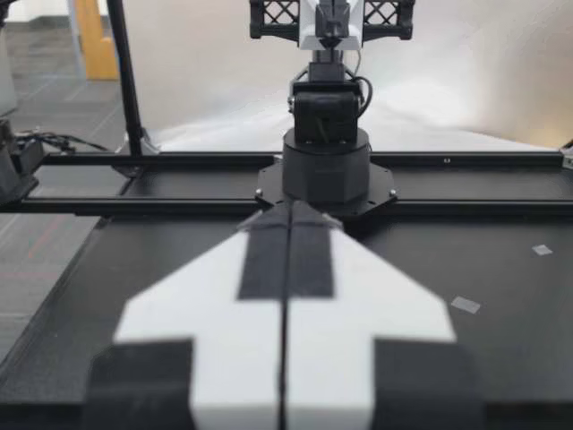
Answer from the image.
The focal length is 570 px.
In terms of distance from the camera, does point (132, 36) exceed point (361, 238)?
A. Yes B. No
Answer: A. Yes
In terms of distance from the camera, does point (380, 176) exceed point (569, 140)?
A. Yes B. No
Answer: B. No
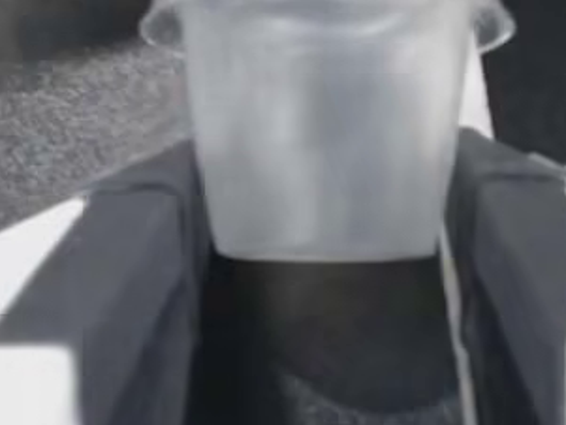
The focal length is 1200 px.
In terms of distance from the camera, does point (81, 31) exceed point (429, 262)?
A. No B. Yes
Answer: B. Yes
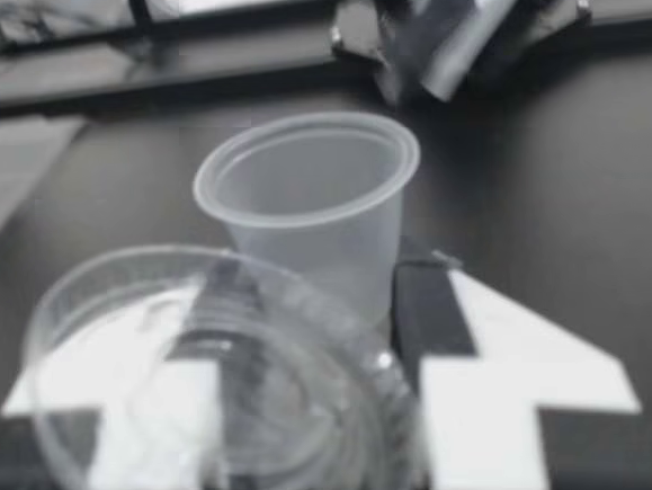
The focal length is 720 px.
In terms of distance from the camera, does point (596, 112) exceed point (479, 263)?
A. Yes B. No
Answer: A. Yes
